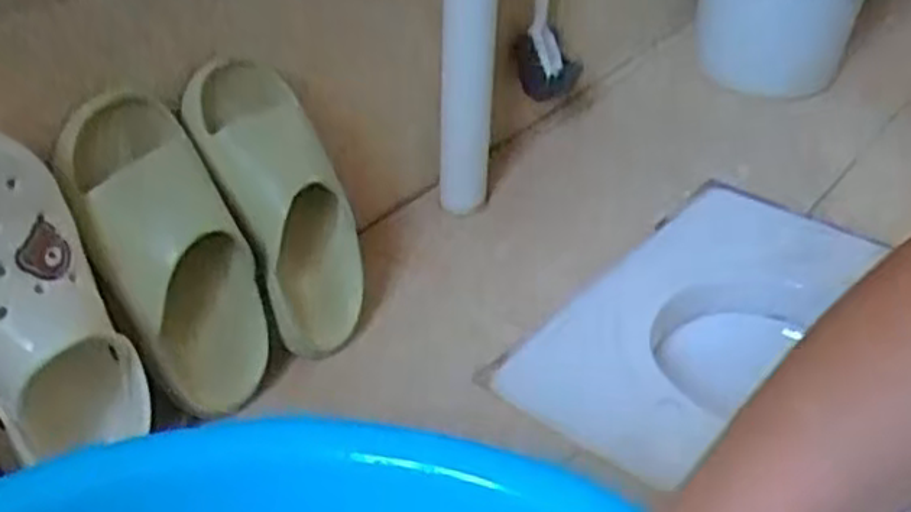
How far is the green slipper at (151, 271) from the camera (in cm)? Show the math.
Edge pixels: (90, 98), (246, 402)
Physical size across the view ≈ 23.5 cm
Size in pixels = √((246 - 90)² + (402 - 98)²) = 342 px
Focal length ≈ 950 px
Depth = focal length · physical size / size in pixels = 950 · 23.5 / 342 = 65.3 cm
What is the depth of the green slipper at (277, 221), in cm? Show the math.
Edge pixels: (211, 60), (341, 347)
Physical size across the view ≈ 23.7 cm
Size in pixels = √((341 - 211)² + (347 - 60)²) = 315 px
Depth = focal length · physical size / size in pixels = 950 · 23.7 / 315 = 71.5 cm
